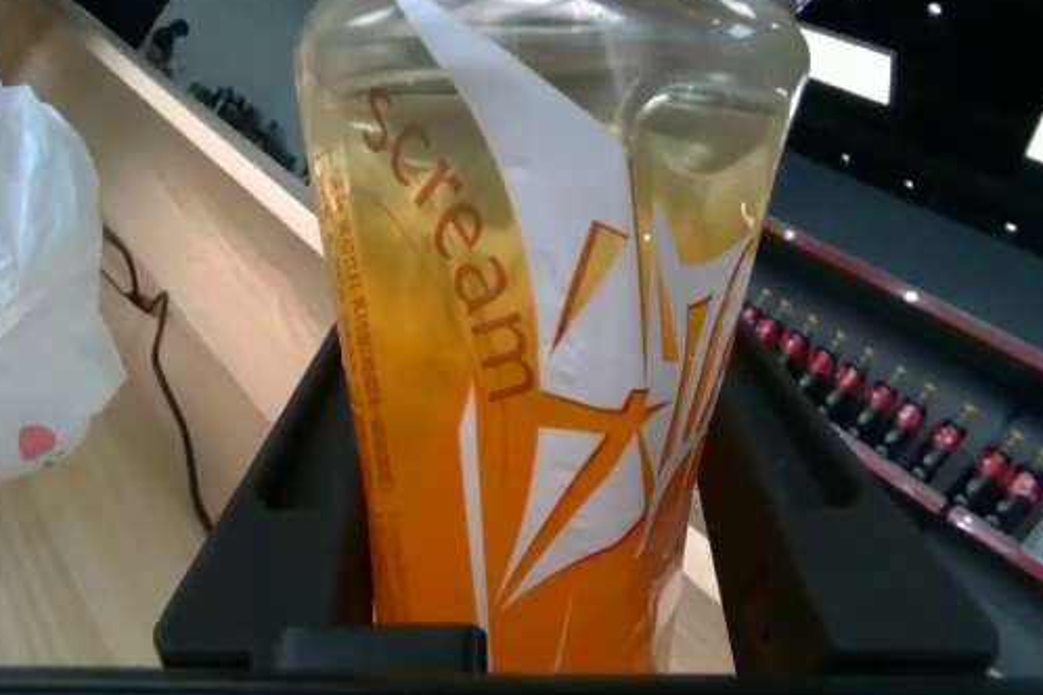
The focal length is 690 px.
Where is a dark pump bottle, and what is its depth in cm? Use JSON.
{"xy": [914, 411], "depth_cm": 152.9}
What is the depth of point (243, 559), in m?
0.073
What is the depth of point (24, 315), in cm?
25.6
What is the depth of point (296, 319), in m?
0.538
